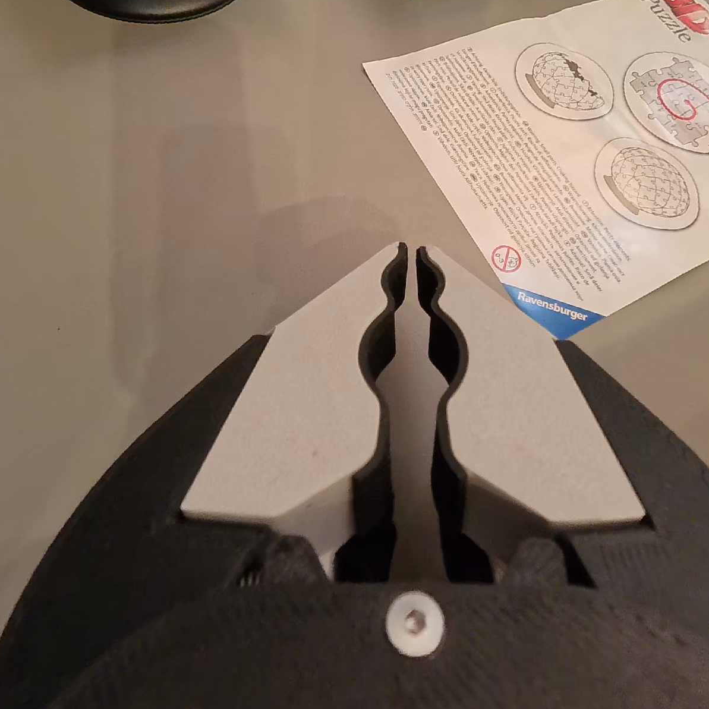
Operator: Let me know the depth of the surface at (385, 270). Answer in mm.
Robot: about 116 mm
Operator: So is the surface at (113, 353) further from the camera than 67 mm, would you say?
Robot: yes
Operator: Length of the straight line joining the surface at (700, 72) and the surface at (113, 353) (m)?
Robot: about 0.297 m
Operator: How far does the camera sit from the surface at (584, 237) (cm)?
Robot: about 18.2 cm
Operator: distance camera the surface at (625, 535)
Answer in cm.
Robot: about 6.2 cm
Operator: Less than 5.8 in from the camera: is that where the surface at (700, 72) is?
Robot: no
